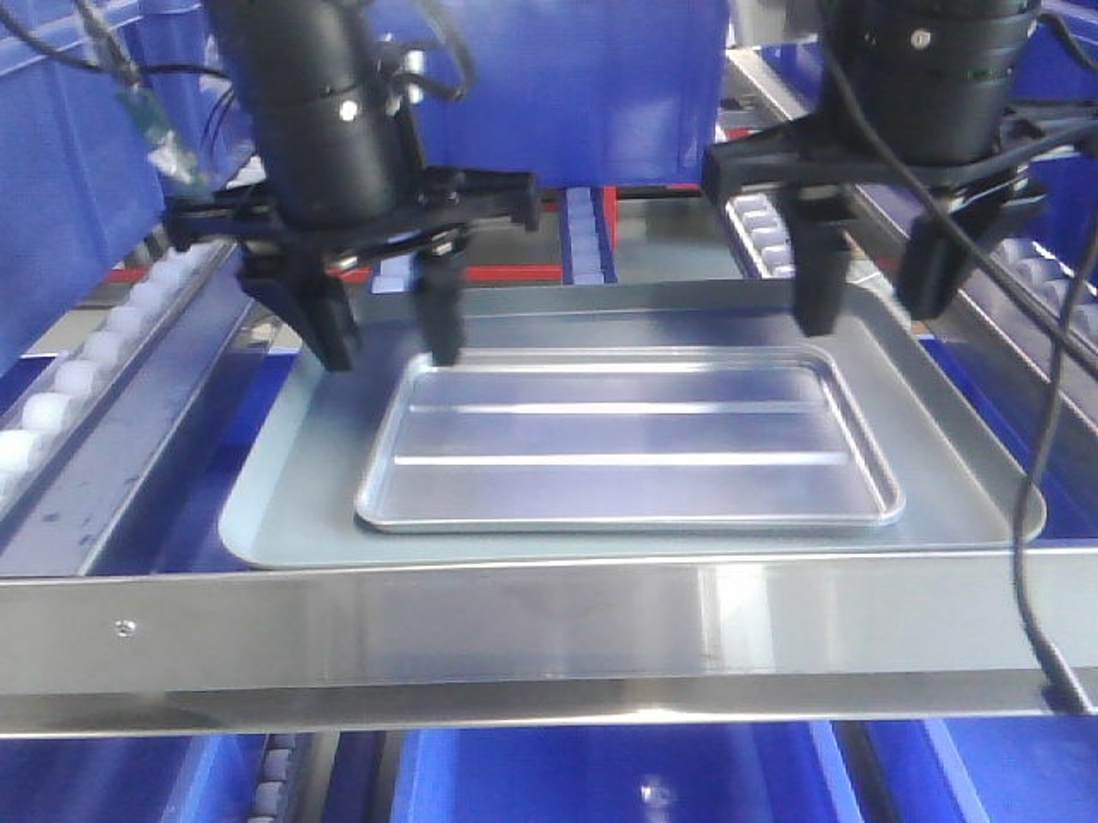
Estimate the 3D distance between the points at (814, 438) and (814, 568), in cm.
7.9
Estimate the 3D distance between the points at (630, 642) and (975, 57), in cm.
24.8
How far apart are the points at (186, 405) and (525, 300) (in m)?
0.214
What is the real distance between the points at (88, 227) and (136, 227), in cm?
8.0
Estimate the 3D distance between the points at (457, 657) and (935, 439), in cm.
25.9
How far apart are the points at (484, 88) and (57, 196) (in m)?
0.344
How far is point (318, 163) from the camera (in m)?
0.319
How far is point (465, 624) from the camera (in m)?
0.341
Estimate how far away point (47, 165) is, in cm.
55.7
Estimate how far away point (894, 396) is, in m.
0.463
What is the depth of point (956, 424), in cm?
41.6
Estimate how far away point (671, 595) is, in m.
0.332
